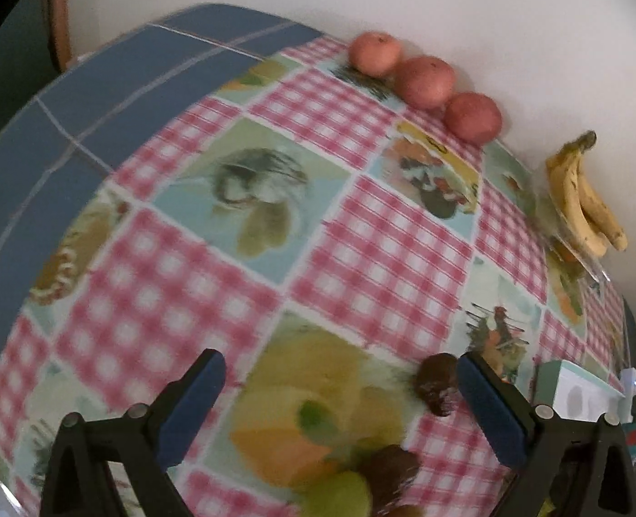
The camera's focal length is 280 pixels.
**What's the z-distance of the dark fruit seen at column 389, row 472 from the camera?
(1) 28 mm (2) 122 mm (3) 255 mm (4) 58 mm**
2

**What's the length of the vector from the dark fruit seen at column 389, row 472 to the green fruit seen at column 334, row 504?
(1) 38 mm (2) 359 mm (3) 80 mm (4) 170 mm**
1

**Along the viewing direction, how far away is the point at column 538, row 81?
(1) 456 mm (2) 133 mm (3) 246 mm**
3

**From the camera's point of view, is the green fruit seen at column 334, row 504 more than 200 mm away?
(1) No (2) Yes**
1

**How far back from the lens is the point at column 415, row 300?
(1) 199 mm (2) 113 mm (3) 348 mm (4) 65 mm**
1

**Between the point at column 415, row 300 and the point at column 279, row 175, what's the distance?
(1) 141 mm (2) 76 mm**
1

**Give the depth of the point at column 279, row 175 relative to the camera.
(1) 488 mm (2) 210 mm (3) 320 mm (4) 744 mm**
2

